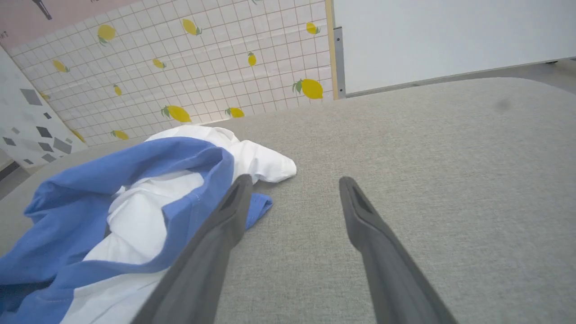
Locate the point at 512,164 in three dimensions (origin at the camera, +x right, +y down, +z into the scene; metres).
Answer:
(0.230, 0.003, 0.218)

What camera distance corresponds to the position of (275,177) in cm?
23.9

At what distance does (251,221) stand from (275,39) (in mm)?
754

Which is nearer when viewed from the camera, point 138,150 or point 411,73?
point 138,150

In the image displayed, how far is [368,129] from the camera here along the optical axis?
30.4 cm

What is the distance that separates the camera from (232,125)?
40.3cm

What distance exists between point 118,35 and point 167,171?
880 millimetres

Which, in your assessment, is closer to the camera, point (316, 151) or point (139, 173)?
point (139, 173)

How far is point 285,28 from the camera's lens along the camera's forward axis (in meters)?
0.759

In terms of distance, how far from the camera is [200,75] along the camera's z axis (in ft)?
2.851

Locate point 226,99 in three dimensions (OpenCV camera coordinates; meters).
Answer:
(-0.258, -0.262, 0.929)

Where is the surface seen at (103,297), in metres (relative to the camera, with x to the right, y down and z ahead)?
(-0.145, 0.107, 0.167)

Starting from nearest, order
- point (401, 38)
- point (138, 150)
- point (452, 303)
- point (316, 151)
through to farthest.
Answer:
point (452, 303) → point (138, 150) → point (316, 151) → point (401, 38)

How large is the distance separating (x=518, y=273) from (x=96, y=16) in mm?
1190

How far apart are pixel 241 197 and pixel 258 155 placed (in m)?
0.147

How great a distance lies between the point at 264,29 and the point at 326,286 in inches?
32.42

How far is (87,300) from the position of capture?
0.165 meters

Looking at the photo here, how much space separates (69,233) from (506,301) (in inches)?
14.36

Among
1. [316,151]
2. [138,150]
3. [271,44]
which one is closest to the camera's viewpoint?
[138,150]

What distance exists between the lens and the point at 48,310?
0.526 feet

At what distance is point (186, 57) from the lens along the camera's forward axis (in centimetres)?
82.9

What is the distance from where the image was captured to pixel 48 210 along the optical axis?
202mm

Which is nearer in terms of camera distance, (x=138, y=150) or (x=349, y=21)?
(x=138, y=150)
